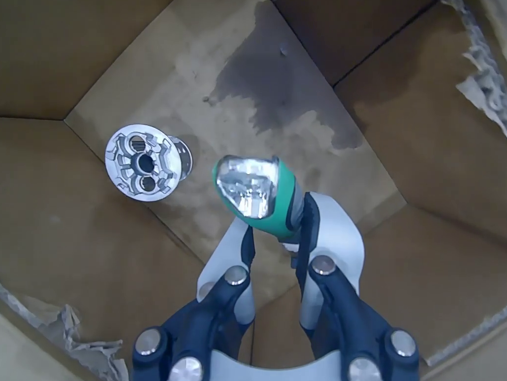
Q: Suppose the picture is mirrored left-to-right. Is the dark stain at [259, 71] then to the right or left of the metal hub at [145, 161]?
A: left
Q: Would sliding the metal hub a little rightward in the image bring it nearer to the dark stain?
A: yes
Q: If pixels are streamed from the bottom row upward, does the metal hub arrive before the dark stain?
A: yes
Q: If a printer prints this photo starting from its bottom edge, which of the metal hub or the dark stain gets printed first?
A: the metal hub
